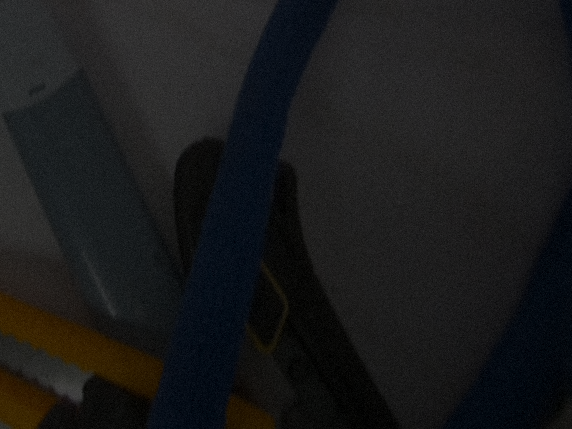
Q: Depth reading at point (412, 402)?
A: Approx. 15.7 cm.
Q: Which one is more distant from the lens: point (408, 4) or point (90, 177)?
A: Point (408, 4).
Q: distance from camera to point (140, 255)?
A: Approx. 13.1 cm.
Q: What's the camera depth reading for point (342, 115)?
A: Approx. 15.7 cm.
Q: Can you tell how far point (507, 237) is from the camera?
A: Approx. 16.5 cm.
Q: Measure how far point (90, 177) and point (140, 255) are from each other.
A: Approx. 2.5 cm.
